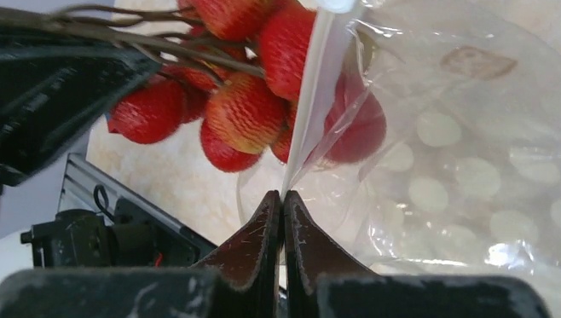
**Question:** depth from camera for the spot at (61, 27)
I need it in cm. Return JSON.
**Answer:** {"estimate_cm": 14.9}

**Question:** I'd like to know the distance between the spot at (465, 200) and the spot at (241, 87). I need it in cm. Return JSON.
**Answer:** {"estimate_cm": 22.1}

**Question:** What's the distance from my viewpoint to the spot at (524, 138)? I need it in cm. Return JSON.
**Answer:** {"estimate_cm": 26.7}

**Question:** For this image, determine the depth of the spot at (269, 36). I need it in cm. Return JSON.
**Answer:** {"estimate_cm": 15.0}

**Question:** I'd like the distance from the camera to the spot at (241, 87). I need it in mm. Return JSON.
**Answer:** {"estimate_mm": 163}

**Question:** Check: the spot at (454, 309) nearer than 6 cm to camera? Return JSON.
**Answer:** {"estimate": true}

